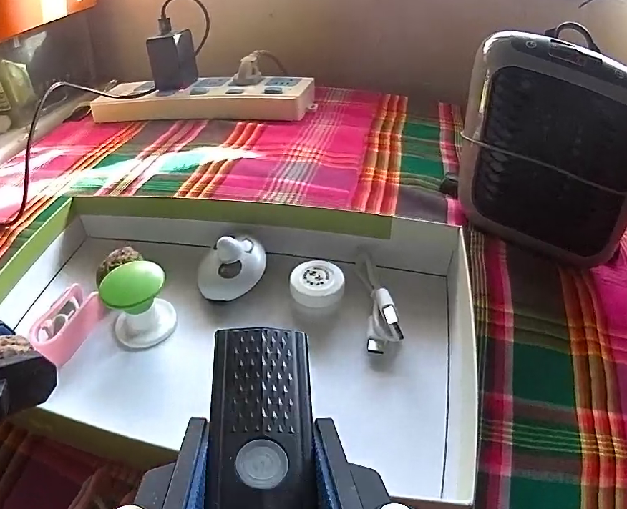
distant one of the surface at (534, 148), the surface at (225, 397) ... surface at (534, 148)
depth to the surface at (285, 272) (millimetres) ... 245
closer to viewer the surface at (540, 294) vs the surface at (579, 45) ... surface at (540, 294)
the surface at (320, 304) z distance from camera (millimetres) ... 208
